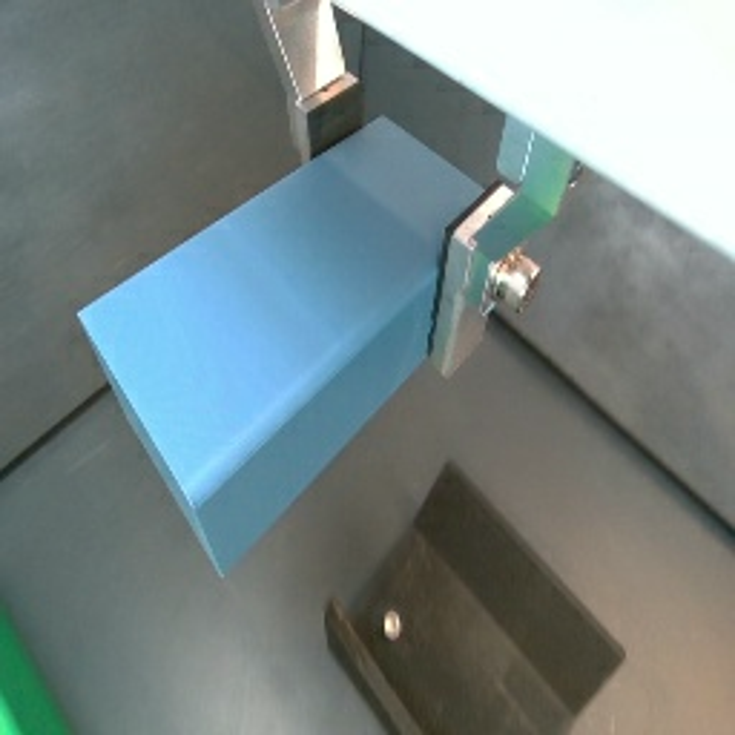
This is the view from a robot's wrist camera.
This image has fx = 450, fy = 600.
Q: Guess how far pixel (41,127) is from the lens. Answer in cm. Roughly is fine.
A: 29
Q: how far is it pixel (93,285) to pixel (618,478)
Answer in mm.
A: 384
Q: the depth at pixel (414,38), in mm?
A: 77
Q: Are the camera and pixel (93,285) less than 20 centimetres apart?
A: No
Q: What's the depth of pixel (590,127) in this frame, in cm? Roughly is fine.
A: 6
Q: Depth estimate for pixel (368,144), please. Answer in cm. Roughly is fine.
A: 15
